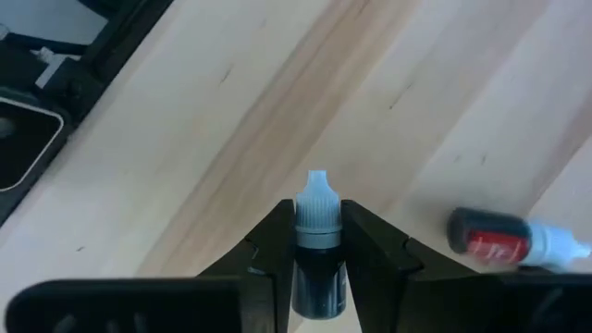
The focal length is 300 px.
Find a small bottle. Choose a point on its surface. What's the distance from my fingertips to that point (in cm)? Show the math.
Where the fingertips would meet: pixel (323, 217), depth ≈ 10.9 cm
Small bottle: pixel (502, 240), depth ≈ 11.1 cm
Forward = object depth − fingertip depth = 11.1 − 10.9 = 0.2 cm
Right of the fingertips ≈ 6.7 cm
Down from the fingertips ≈ 0.9 cm
Straight-line distance = √(forward² + right² + down²) = √(0.2² + 6.7² + 0.9²) = 6.8 cm
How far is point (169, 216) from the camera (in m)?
0.141
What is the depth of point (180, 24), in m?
0.144
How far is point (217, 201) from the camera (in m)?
0.139
